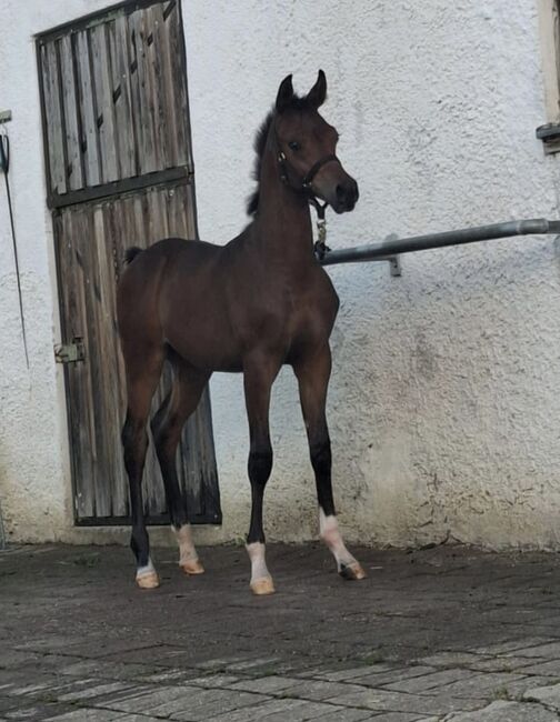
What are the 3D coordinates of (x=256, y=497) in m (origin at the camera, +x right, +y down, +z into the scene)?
(-0.11, 0.65, 7.38)

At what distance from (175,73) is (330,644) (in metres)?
4.94

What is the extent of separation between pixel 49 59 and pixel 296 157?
3809 millimetres

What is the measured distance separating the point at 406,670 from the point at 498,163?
3.43 meters

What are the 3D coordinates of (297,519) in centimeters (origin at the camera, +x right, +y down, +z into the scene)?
(10, 91, 887)

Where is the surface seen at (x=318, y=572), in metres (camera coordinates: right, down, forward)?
(0.19, 1.08, 7.82)

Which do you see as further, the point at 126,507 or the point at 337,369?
the point at 126,507

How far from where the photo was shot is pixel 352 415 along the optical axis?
8500mm

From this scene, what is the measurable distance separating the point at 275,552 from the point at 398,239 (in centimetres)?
193

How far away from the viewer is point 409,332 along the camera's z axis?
8.17 m

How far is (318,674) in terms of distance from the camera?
16.5 feet

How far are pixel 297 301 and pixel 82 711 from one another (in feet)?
9.73

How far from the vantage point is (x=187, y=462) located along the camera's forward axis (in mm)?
9609

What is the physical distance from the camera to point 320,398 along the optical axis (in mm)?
7547

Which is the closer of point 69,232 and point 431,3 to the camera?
point 431,3

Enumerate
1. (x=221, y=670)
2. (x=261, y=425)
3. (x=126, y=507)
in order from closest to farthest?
(x=221, y=670), (x=261, y=425), (x=126, y=507)

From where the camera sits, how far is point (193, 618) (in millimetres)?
6621

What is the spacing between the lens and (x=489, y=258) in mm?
7699

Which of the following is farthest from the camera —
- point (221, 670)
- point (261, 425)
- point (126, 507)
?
point (126, 507)

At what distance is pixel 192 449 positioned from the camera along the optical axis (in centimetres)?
958

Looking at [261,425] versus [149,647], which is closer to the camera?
[149,647]

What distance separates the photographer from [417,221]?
8133 mm

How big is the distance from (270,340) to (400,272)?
1139 millimetres
